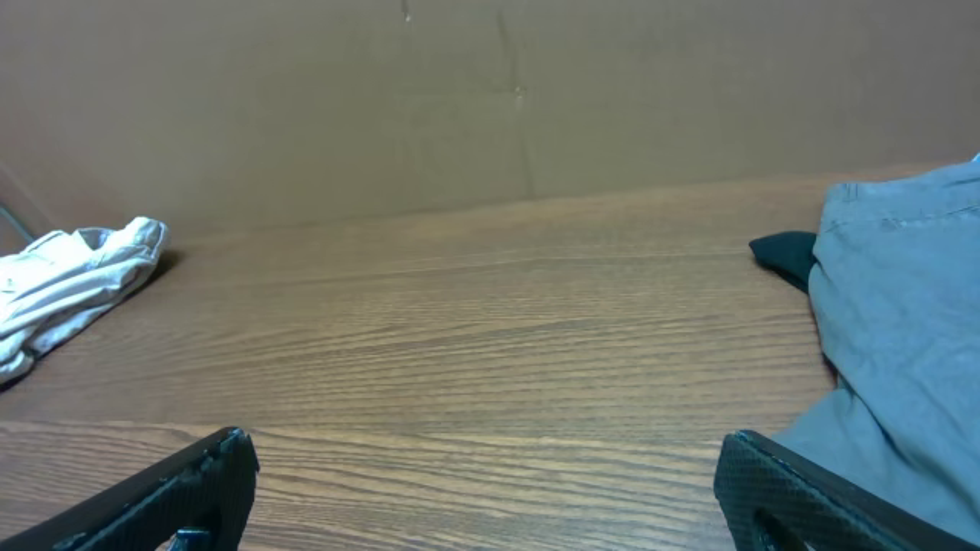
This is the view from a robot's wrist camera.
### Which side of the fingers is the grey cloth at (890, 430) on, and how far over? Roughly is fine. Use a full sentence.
To line the gripper up with the grey cloth at (890, 430), it needs to move 20 centimetres to the right.

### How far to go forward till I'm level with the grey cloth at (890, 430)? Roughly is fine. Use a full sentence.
The fingertips would draw even with the grey cloth at (890, 430) after a forward move of 12 centimetres.

